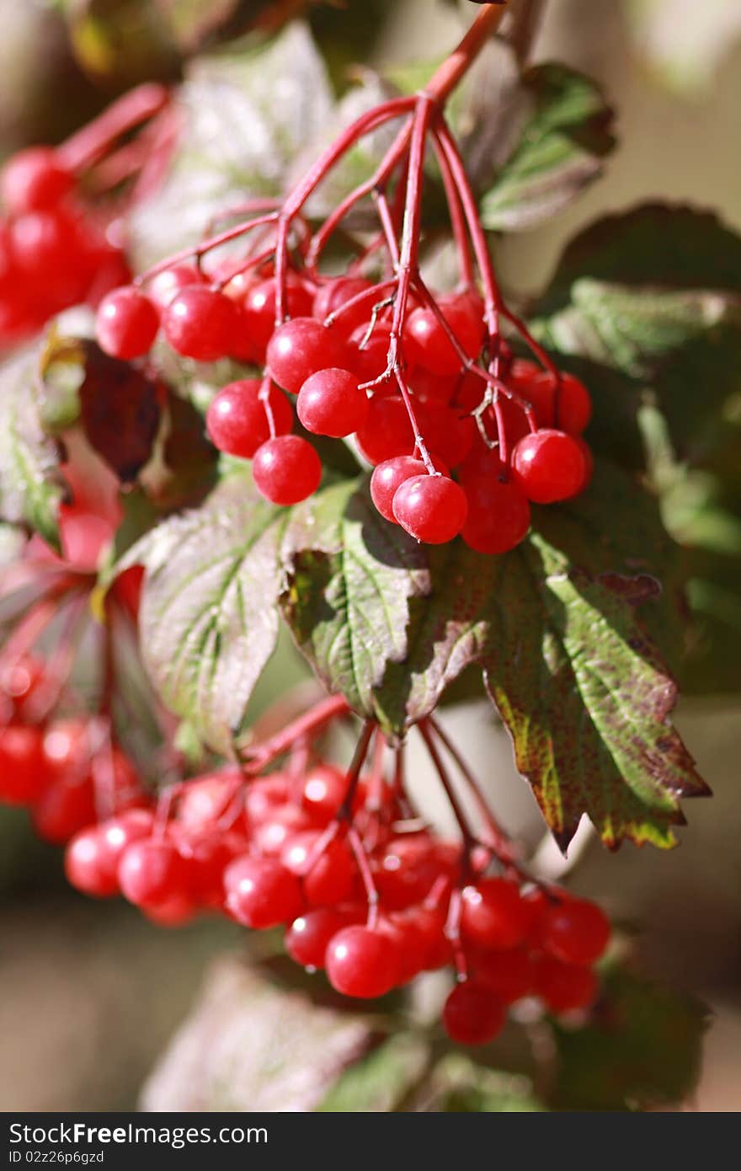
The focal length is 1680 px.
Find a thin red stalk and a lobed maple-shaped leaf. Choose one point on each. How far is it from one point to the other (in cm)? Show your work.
Thin red stalk: at (477, 796), depth ≈ 22.8 cm
Lobed maple-shaped leaf: at (518, 645), depth ≈ 19.9 cm
Gap across the image ≈ 2.2 cm
Depth gap = 22.8 − 19.9 = 2.9 cm
Distance = √(gap across the image² + depth gap²) = √(2.2² + 2.9²) = 3.6 cm
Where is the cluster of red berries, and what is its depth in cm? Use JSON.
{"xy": [333, 879], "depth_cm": 21.5}
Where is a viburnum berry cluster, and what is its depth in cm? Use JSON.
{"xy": [374, 349], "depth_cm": 18.7}
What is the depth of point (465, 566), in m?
0.201
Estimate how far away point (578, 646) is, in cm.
19.9
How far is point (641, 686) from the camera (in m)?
0.197
